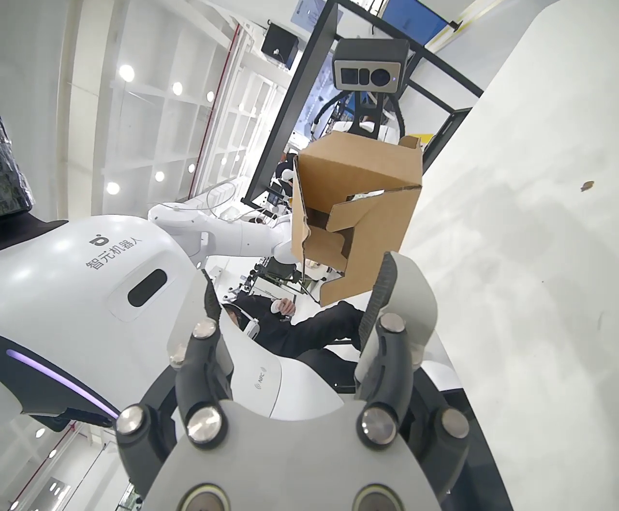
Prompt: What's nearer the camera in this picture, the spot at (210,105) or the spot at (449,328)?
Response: spot at (449,328)

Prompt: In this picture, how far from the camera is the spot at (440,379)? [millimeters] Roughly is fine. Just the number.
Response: 538

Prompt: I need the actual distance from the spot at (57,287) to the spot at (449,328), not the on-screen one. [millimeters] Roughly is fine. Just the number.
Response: 468

